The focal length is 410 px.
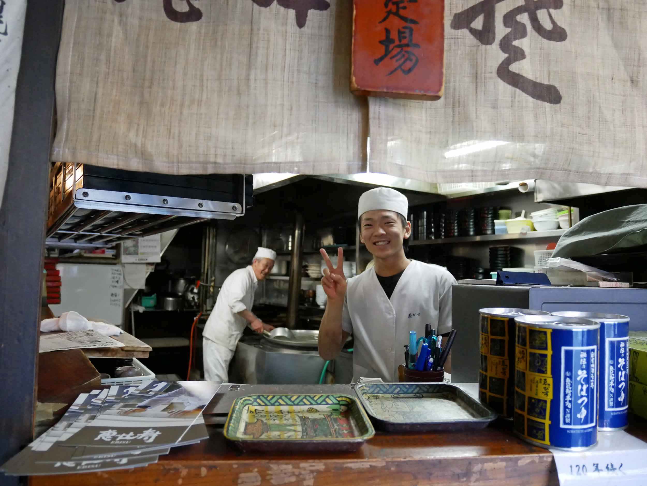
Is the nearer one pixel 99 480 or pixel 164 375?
pixel 99 480

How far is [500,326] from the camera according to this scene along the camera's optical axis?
1014 mm

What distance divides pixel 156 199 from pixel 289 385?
0.89 metres

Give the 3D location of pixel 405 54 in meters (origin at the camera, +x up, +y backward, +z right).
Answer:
(0.48, -1.05, 0.21)

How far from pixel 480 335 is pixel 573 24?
946 mm

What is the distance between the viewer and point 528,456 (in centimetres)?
86

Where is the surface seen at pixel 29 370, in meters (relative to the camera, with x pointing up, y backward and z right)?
(-0.28, -0.92, -0.65)

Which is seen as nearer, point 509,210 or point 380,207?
point 380,207

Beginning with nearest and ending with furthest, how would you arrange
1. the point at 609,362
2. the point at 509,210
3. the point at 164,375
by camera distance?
the point at 609,362, the point at 509,210, the point at 164,375

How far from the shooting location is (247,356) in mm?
4766

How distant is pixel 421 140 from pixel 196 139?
0.60 metres

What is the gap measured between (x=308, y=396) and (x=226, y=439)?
280 millimetres

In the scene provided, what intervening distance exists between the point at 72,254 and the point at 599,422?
17.0ft

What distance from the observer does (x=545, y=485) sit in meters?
0.85

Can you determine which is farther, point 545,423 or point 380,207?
point 380,207

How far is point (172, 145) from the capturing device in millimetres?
1049

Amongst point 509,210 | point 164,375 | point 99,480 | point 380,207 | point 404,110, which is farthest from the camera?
point 164,375

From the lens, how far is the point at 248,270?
5203 millimetres

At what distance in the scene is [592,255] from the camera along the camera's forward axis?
6.02 ft

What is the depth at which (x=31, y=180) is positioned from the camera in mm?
926

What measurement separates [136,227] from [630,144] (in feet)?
7.80

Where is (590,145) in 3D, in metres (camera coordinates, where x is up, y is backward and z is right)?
(0.28, -1.18, 0.76)

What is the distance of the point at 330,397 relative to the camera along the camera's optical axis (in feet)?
3.60
